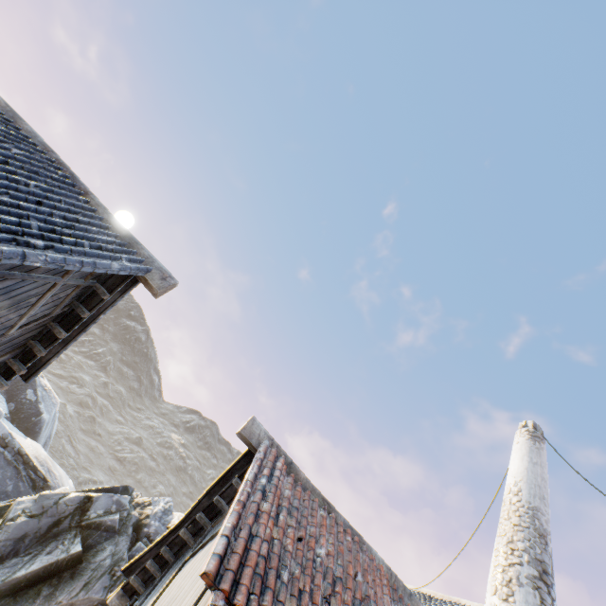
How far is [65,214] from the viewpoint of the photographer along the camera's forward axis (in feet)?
13.4

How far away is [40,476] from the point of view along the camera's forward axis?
39.0 feet

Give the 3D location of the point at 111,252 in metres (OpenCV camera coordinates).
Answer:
(-2.75, -0.73, 4.35)

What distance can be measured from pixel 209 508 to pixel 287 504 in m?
1.68

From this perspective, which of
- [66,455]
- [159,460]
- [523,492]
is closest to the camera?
[523,492]

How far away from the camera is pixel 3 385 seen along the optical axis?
4.70m

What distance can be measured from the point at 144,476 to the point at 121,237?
63351mm

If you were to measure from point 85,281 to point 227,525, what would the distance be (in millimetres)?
3916

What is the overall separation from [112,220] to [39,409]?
21844 mm

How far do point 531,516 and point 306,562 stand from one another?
252 inches

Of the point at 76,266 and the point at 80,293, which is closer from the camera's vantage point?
the point at 76,266

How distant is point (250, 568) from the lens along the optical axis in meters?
3.06

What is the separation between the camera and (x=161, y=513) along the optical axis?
10766 millimetres

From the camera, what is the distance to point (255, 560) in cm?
318

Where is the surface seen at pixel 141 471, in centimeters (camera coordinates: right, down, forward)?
(-2892, 3011, 5428)

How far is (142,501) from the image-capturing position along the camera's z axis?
11.1 m

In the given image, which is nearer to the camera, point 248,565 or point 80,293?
point 248,565

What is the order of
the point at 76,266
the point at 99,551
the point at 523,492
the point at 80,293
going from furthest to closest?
the point at 99,551 → the point at 523,492 → the point at 80,293 → the point at 76,266

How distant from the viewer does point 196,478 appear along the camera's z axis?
7712 cm

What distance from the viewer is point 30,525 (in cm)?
850

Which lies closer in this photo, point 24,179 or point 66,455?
point 24,179

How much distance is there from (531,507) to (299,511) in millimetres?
6362

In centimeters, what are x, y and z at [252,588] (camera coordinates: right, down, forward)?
(-50, 284, 302)
